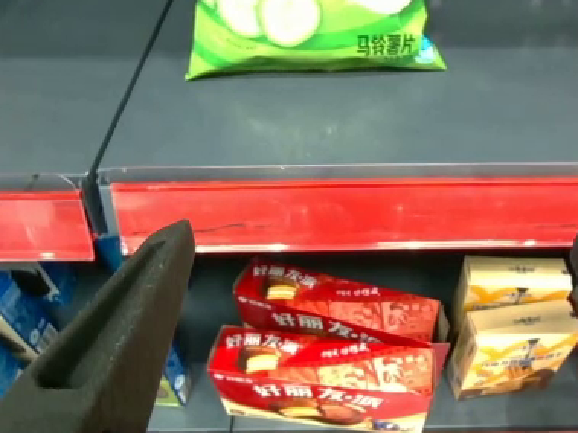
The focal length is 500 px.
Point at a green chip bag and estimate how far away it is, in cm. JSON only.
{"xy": [273, 25], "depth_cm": 30.7}
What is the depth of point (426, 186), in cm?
28.7
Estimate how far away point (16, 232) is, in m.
0.27
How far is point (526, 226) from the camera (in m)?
0.31
